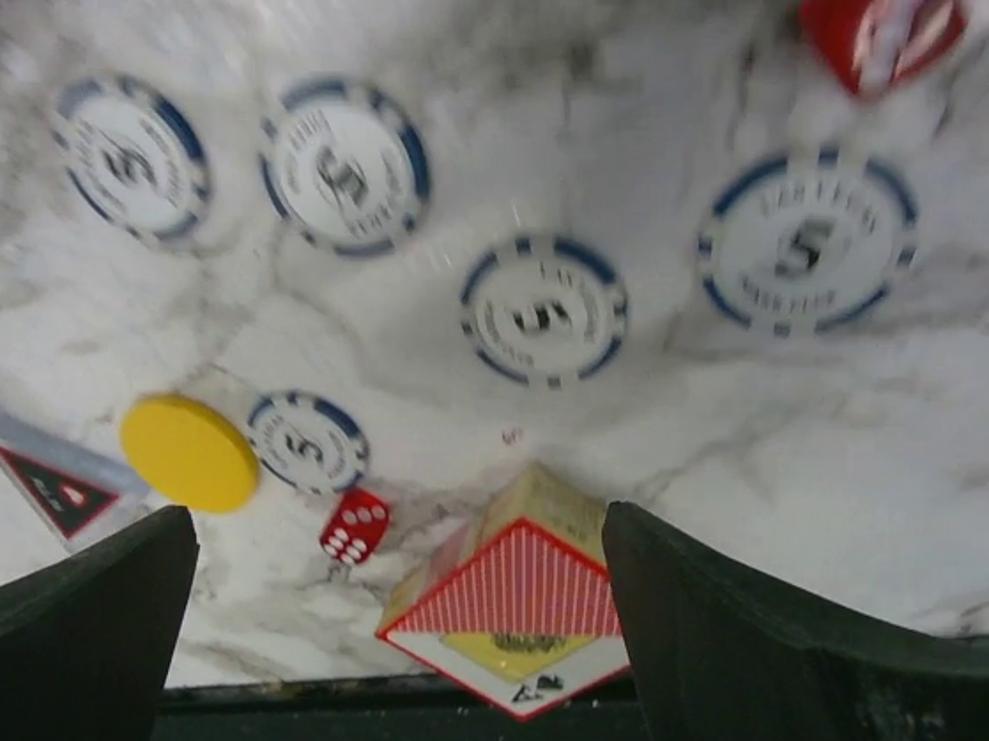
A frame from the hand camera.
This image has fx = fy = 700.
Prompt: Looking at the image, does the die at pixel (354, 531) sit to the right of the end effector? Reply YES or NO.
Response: NO.

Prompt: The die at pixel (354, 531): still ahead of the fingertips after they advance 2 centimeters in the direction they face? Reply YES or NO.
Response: YES.

